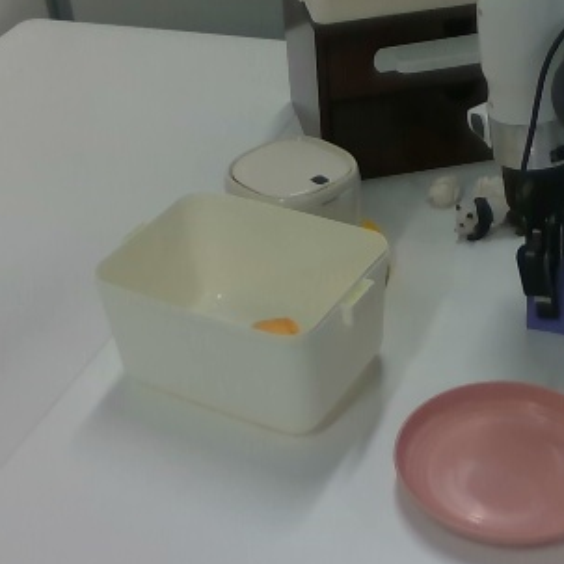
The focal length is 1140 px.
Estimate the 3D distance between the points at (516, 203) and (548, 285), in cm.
8.5
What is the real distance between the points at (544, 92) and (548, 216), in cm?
13.0
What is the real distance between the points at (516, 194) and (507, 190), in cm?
1.5
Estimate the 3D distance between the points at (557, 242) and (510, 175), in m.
0.087
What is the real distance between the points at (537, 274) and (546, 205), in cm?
6.6
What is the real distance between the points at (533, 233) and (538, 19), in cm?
21.7
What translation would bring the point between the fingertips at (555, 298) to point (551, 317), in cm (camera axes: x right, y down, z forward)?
-1.1, 1.9, -3.6
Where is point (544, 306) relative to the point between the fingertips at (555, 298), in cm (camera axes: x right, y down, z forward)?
-2.0, 0.8, -4.2
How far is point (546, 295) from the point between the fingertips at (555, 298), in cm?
7.9
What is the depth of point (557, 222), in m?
1.103
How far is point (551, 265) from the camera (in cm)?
110.7
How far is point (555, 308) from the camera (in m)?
1.135
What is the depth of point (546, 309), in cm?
113.2
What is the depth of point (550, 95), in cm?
99.9
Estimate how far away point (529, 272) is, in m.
1.083
